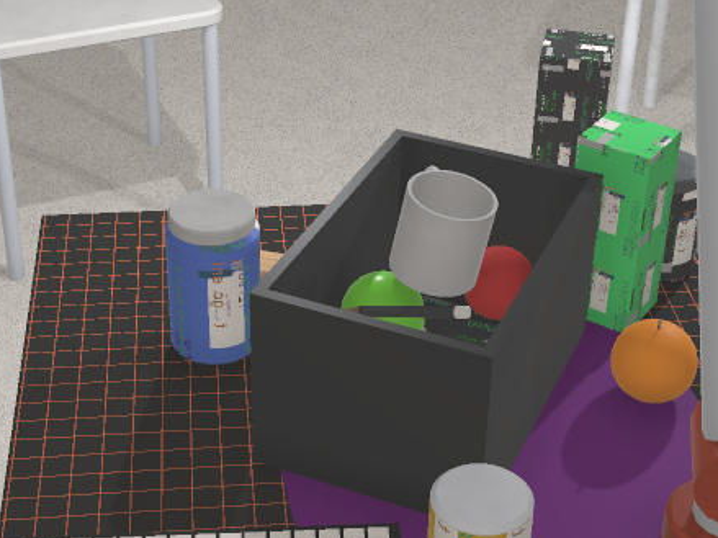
Tell me the distance from the viewpoint to the box at (628, 213). (Unit: m)
1.35 m
Tell me the distance from the viewpoint to the mug at (442, 241). (Unit: m)
1.21 m
Tell me the distance from the viewpoint to the jar at (211, 273). (Unit: m)
1.30 m
Tell me the distance from the viewpoint to the spot at pixel (630, 15). (Unit: m)
2.80 m
Tell me the distance from the viewpoint to the spot at pixel (435, 414). (Unit: m)
1.15 m
Tell me the distance from the viewpoint to the spot at pixel (707, 421). (Unit: m)
1.10 m
The spot at pixel (295, 216) — depth, in m?
1.59 m
Measure the spot at pixel (707, 421) to the mug at (442, 241), straight line. (Unit: m)
0.26 m
